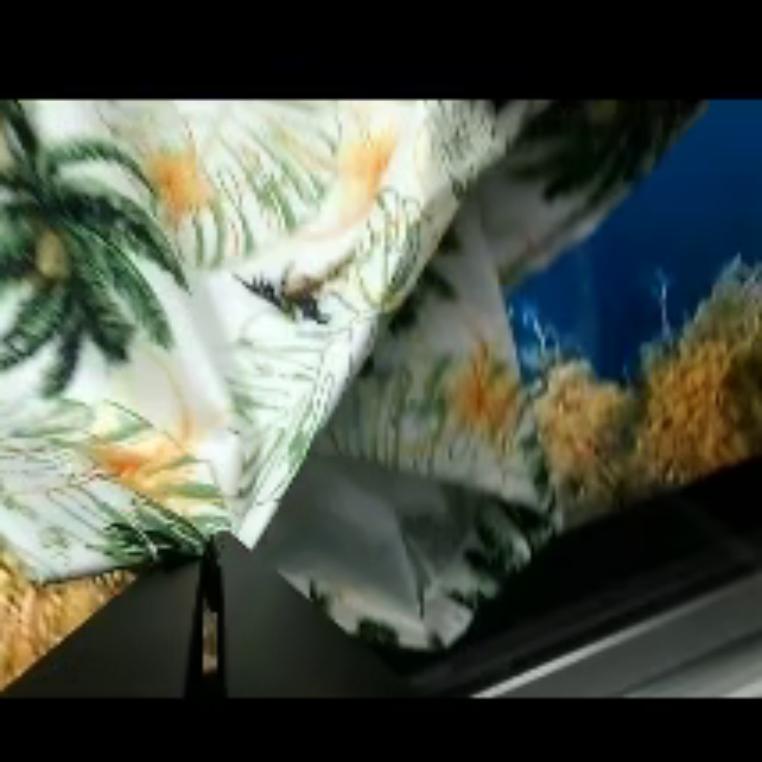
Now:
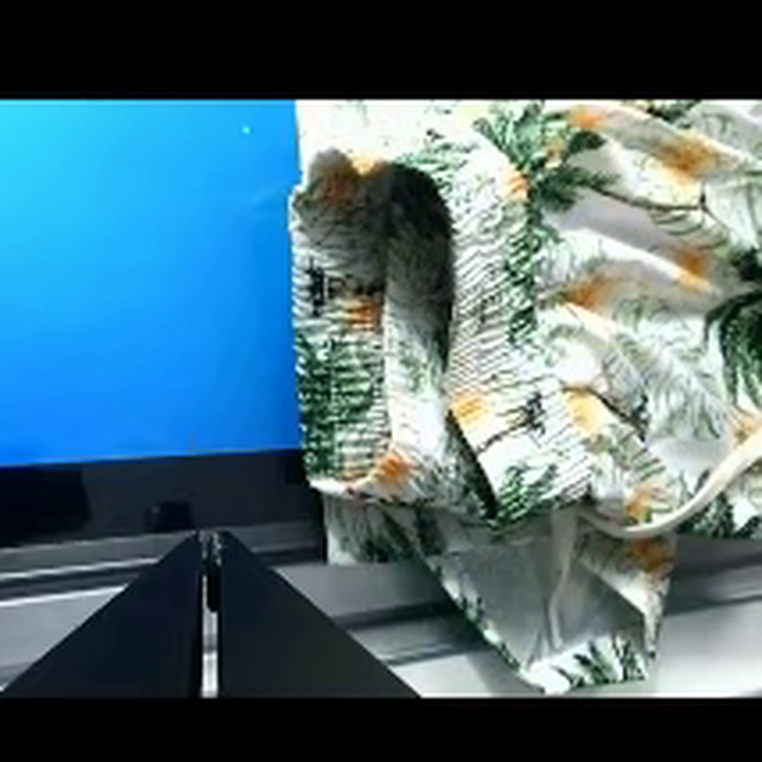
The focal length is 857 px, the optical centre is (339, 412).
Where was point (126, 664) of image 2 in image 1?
on the gripper
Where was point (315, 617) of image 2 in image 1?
on the gripper
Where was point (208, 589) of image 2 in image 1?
on the gripper
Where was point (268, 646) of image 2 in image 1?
on the gripper
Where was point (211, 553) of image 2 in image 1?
on the gripper
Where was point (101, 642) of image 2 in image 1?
on the gripper
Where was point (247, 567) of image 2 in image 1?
on the gripper
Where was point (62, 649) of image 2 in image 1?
on the gripper
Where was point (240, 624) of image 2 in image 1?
on the gripper
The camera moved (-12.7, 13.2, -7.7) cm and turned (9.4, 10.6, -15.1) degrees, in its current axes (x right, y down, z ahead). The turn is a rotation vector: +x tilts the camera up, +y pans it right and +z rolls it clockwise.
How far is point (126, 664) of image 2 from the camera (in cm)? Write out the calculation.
In image 1: it moves with the camera, so can't triangulate
Depth ≈ 10.6 cm
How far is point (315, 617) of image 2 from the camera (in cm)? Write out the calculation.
In image 1: it moves with the camera, so can't triangulate
Depth ≈ 12.2 cm
